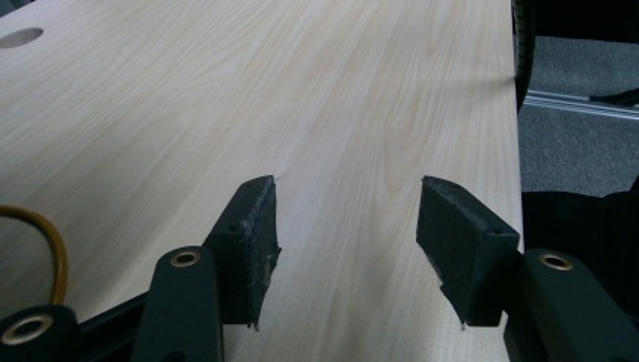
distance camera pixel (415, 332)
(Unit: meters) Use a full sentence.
From the lens, pixel (415, 332) is about 0.143 meters away.
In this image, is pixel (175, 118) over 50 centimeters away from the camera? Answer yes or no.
no
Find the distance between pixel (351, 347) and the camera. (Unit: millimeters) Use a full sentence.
Pixel (351, 347) has a depth from the camera of 141 millimeters.
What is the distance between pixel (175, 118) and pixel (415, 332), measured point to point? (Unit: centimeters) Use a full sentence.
The distance from pixel (175, 118) to pixel (415, 332) is 22.1 centimeters.
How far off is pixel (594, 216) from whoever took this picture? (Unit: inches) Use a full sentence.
In this image, the depth of pixel (594, 216) is roughly 11.1 inches.
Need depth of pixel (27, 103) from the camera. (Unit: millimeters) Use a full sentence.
Seen from the camera, pixel (27, 103) lies at a depth of 283 millimeters.
